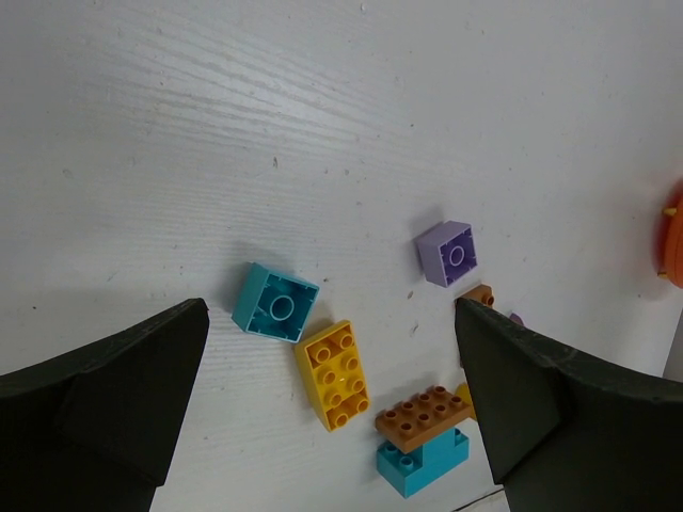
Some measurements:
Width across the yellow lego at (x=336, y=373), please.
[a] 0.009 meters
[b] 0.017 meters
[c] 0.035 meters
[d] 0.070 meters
c
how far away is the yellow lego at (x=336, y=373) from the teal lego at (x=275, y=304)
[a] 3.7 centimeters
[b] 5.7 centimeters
b
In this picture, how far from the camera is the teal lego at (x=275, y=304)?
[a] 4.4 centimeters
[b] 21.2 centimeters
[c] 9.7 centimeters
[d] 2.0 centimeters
b
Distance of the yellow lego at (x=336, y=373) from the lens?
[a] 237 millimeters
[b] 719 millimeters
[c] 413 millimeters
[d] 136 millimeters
a
